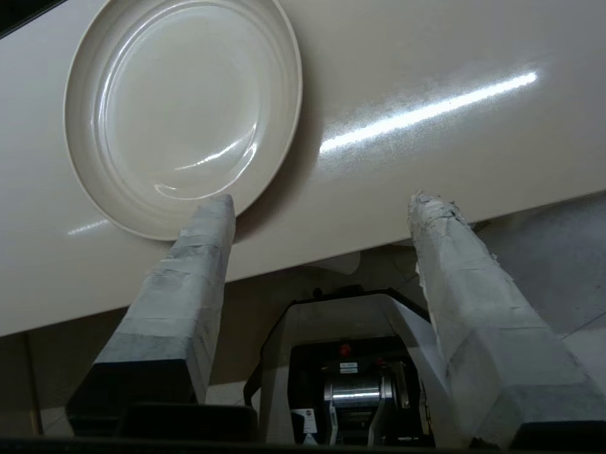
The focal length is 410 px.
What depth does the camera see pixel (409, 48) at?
257 millimeters
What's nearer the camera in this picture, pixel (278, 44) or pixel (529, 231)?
pixel (278, 44)
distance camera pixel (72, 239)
339 millimeters
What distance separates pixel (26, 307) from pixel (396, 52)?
368 millimeters
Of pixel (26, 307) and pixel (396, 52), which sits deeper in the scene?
pixel (26, 307)
